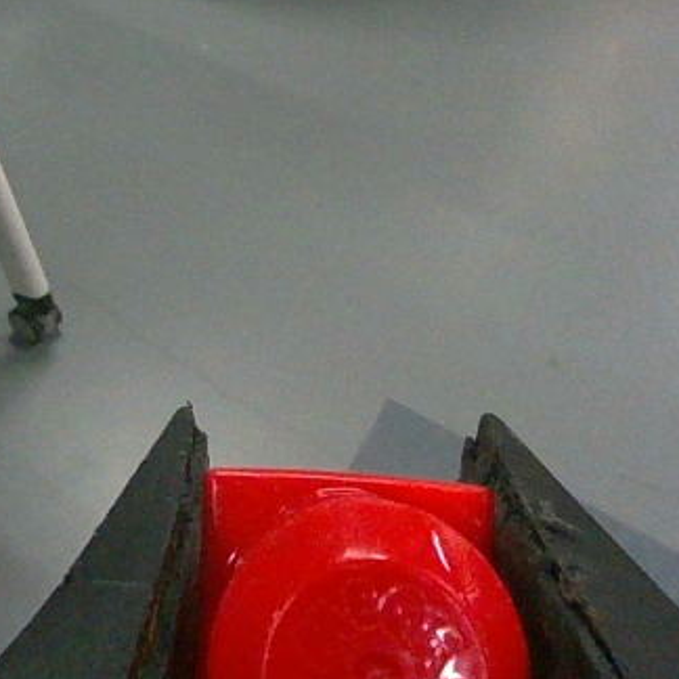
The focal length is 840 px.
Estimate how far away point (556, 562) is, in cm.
7.5
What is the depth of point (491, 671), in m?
0.068
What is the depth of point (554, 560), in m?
0.075
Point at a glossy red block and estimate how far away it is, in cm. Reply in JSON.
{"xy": [353, 617], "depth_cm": 6.8}
